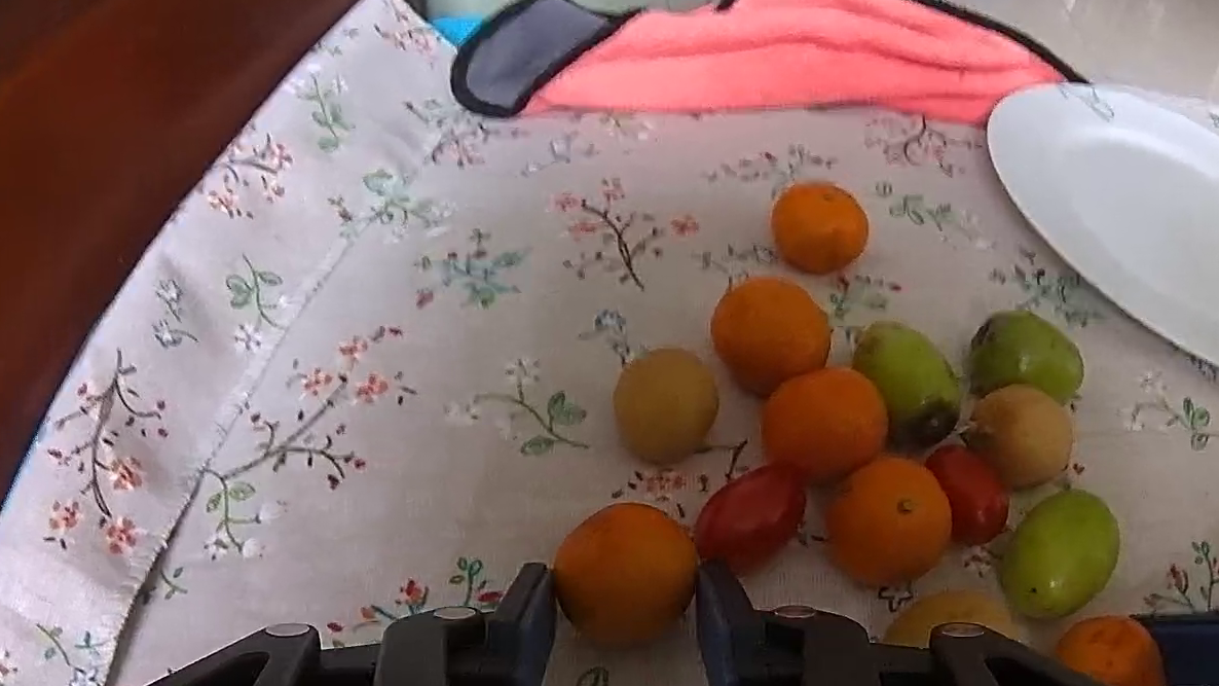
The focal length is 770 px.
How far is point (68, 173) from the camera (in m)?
0.19
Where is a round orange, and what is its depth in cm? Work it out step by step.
Pixel: (624, 570)
Edge pixels: (573, 626), (677, 523)
Size in pixels = √((677 - 573)² + (626 - 523)²) = 146 px
Physical size ≈ 3.0 cm
Depth = focal length · physical size / size in pixels = 770 · 3.0 / 146 = 15.8 cm
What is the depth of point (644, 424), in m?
0.19
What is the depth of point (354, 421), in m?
0.21
